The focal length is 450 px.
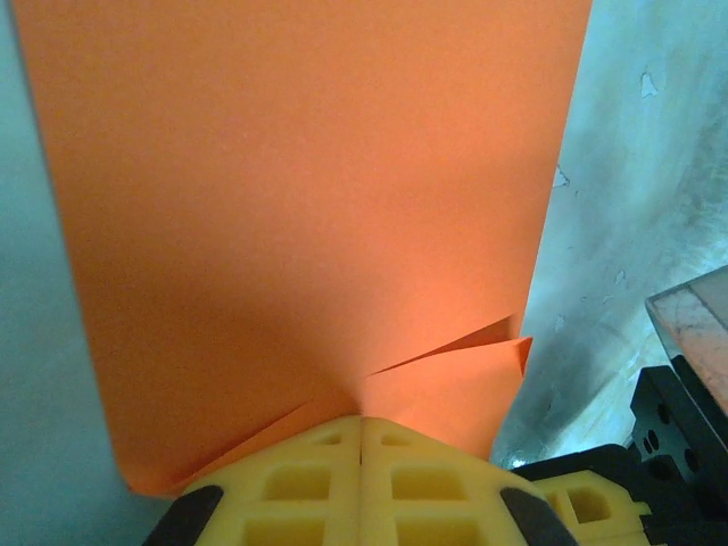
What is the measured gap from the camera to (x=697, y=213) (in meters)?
0.23

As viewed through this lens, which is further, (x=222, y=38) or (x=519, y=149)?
(x=519, y=149)

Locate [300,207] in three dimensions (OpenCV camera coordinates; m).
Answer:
(-0.009, -0.011, 0.069)

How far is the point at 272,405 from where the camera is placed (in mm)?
77

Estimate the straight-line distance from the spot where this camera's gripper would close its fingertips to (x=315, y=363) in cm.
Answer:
2.4

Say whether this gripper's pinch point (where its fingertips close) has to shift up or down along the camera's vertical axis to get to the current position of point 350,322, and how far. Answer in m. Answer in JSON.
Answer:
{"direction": "up", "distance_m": 0.026}

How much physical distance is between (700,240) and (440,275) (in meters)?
0.23

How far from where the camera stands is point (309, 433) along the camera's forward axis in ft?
0.27

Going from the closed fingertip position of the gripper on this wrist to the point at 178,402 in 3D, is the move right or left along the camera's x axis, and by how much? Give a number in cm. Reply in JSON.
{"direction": "left", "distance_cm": 2.7}

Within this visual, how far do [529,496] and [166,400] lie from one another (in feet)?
0.17

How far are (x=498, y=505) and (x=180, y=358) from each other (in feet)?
0.16

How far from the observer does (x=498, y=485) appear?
65 mm

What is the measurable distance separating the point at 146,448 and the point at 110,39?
53 mm

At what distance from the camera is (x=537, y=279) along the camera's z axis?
0.13 meters

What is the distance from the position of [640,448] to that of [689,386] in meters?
0.03

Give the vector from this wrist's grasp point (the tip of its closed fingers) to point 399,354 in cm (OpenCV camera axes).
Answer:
(0.8, -1.8, 0.2)

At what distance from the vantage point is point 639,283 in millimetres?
197

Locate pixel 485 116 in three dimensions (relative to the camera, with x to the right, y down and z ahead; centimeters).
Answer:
(2.6, -3.3, 9.1)

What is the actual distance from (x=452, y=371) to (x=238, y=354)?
0.06 metres

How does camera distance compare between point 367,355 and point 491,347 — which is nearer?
point 367,355

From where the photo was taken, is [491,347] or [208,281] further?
[491,347]

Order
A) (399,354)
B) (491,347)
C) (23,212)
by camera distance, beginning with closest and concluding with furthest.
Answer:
(23,212) → (399,354) → (491,347)

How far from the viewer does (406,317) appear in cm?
9.4

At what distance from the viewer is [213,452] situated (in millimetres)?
72

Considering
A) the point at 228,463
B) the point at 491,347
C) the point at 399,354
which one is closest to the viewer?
the point at 228,463

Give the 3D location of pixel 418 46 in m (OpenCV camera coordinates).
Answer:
(0.010, -0.038, 0.074)

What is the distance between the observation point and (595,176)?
0.13m
